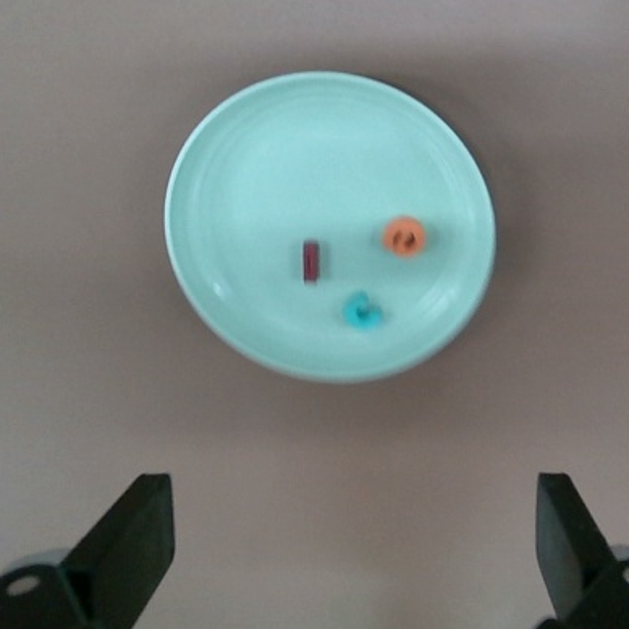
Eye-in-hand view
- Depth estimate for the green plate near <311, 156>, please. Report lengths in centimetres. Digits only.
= 37.7
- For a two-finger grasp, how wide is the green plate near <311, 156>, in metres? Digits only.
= 0.196
